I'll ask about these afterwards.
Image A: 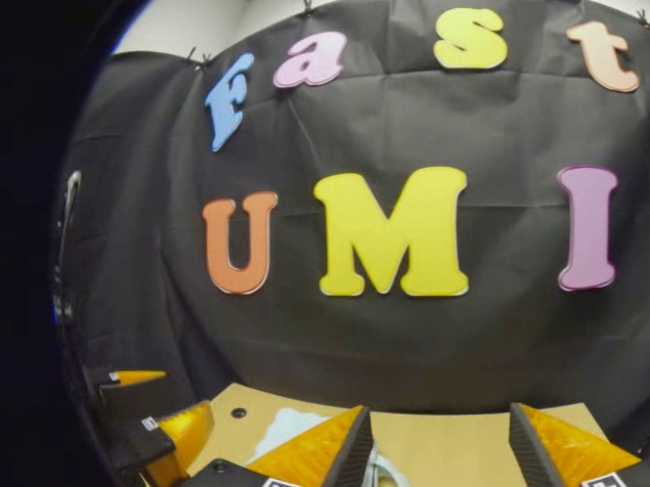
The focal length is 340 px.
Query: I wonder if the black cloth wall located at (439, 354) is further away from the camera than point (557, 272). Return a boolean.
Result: True
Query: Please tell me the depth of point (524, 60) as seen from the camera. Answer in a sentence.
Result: In this image, the depth of point (524, 60) is roughly 0.586 metres.
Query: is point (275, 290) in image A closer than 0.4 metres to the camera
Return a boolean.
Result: False
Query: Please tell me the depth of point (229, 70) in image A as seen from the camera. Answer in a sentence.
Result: Point (229, 70) in image A appears at a camera distance of 0.999 metres.
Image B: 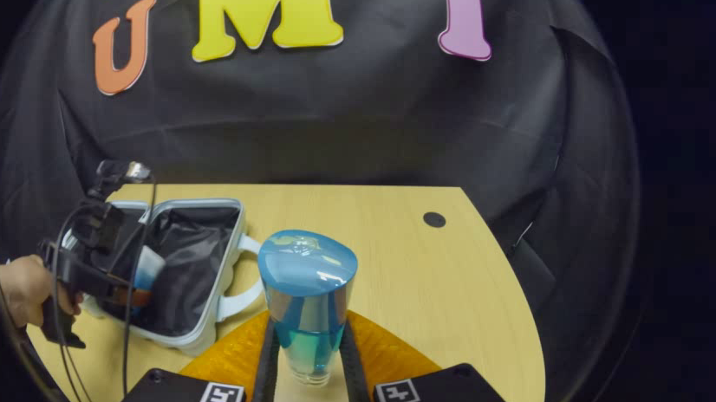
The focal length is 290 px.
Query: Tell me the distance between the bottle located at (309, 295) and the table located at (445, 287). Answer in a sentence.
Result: Between the bottle located at (309, 295) and the table located at (445, 287), the distance is 0.404 metres.
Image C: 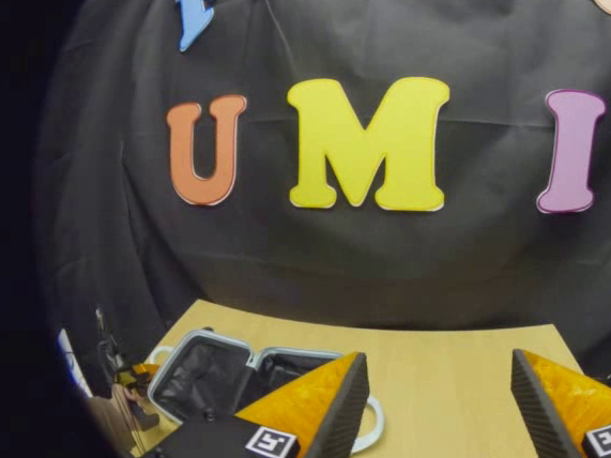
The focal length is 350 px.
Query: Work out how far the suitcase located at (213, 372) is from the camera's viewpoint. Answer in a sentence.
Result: The camera sees the suitcase located at (213, 372) at a depth of 0.703 metres.
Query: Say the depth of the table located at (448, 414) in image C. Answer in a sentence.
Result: In camera coordinates, the table located at (448, 414) in image C has a depth of 0.524 metres.
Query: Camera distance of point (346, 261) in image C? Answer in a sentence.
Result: Point (346, 261) in image C is at a depth of 0.797 metres.
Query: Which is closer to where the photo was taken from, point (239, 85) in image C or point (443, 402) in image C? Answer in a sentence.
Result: Point (239, 85) in image C and point (443, 402) in image C differ in depth, and the closer of them is point (443, 402) in image C.
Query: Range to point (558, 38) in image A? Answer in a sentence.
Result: Looking through the camera, point (558, 38) in image A is about 0.543 metres away.
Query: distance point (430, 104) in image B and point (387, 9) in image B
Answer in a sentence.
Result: distance from point (430, 104) in image B to point (387, 9) in image B is roughly 0.265 metres
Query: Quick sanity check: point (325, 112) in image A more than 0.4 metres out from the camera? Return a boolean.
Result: True
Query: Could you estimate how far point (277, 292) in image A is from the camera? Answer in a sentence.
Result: Measured from the camera, point (277, 292) in image A is 0.880 metres away.
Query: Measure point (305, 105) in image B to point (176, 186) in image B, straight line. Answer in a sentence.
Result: The actual distance between point (305, 105) in image B and point (176, 186) in image B is close to 0.452 metres.
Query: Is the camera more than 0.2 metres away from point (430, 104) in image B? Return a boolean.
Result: True
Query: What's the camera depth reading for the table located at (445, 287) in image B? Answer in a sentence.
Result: The camera's distance to the table located at (445, 287) in image B comes out to 0.432 metres.
